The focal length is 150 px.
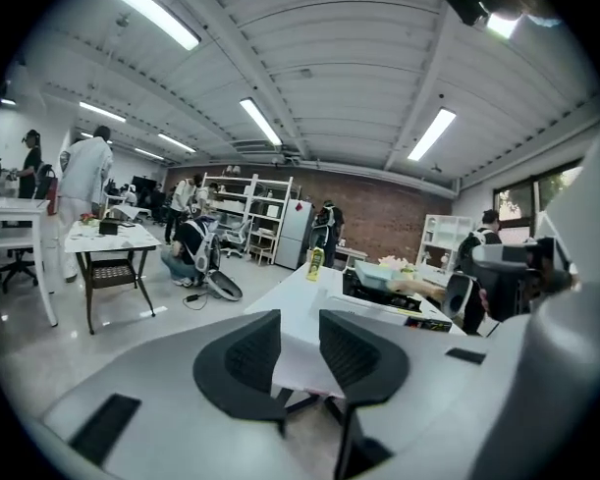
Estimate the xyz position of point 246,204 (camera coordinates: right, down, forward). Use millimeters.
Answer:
(-1352, -900, 3610)

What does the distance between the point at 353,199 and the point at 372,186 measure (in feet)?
2.07

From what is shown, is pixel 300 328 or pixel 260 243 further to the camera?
pixel 260 243

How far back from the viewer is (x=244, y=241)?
3.42 meters

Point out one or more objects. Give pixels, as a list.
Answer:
- pan [381,274]

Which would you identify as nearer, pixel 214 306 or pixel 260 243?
pixel 214 306

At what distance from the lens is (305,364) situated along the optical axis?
10.42 inches

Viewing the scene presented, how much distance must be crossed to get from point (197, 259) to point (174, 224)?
2.06m

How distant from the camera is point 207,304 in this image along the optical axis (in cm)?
139.1

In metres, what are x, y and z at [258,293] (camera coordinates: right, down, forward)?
(-0.589, 0.759, 2.018)

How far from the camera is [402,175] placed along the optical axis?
287.3 cm

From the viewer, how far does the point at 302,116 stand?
2312mm

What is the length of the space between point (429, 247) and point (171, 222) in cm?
587.8

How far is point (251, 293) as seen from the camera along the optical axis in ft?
6.42

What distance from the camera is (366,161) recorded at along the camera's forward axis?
3363 mm

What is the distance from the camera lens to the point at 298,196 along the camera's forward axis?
3.89 meters

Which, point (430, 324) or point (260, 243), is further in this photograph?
point (260, 243)

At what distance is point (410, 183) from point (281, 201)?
3.10 meters
